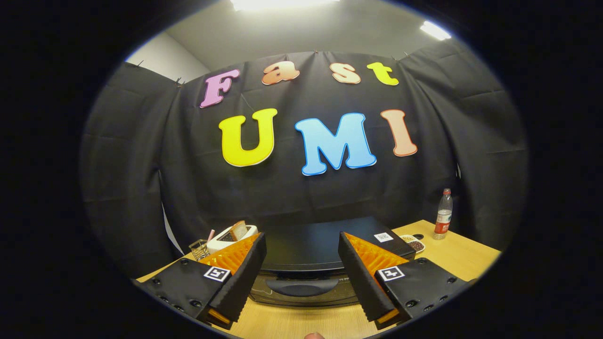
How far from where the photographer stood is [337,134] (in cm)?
68.8

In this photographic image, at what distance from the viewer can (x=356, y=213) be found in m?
0.655

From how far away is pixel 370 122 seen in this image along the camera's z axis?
2.270 ft

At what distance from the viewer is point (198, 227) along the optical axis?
654 mm

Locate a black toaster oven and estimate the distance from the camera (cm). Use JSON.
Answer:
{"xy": [313, 244], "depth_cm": 28.0}

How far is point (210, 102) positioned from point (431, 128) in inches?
53.69

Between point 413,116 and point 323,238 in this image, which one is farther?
point 413,116

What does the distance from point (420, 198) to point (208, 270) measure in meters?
0.906

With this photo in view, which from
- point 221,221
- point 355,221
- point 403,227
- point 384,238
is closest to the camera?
point 384,238

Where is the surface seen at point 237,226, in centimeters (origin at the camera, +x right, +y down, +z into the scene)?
(-21.9, 18.9, 44.1)

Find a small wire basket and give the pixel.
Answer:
[199,248]

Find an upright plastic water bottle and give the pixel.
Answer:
(443,214)

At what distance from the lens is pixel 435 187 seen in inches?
24.61

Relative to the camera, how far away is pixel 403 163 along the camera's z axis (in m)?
0.671

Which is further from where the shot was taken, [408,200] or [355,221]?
[408,200]

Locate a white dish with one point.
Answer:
(412, 244)

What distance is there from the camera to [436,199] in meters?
0.628

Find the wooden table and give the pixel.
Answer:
[464,259]

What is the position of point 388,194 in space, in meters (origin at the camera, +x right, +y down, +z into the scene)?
(0.400, 0.105, 0.660)

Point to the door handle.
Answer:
(301,286)

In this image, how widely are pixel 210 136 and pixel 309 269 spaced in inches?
33.03

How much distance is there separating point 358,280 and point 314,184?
597mm

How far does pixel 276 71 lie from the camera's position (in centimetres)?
75.0
